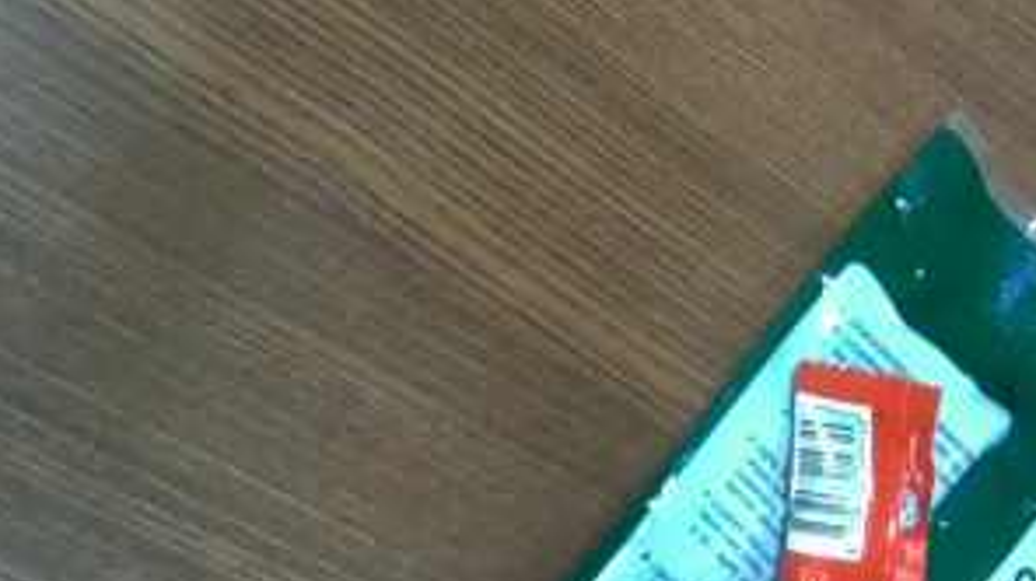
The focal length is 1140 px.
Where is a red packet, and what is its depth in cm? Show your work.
Location: (862, 449)
Edge pixels: (786, 521), (926, 534)
Size in pixels = √((926 − 786)² + (534 − 521)²) = 141 px
Physical size ≈ 2.9 cm
Distance = focal length × physical size ÷ size in pixels = 1140 × 2.9 ÷ 141 = 23.4 cm
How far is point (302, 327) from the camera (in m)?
0.232
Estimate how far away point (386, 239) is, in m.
0.236
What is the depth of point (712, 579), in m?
0.239
